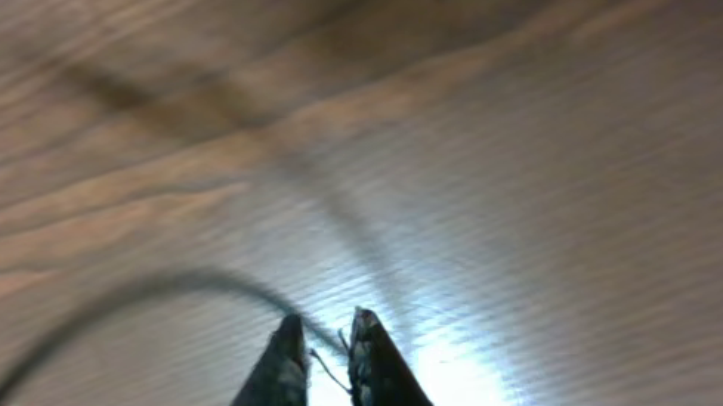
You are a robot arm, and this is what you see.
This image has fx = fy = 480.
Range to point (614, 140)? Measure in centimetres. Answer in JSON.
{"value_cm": 19.4}

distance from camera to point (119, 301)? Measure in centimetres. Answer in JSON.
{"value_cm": 21.4}

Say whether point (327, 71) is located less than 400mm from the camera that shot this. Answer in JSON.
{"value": true}

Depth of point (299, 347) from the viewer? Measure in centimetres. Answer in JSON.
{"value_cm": 8.2}

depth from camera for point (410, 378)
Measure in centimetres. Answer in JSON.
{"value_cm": 7.1}

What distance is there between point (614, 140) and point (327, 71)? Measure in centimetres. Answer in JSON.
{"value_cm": 11.5}

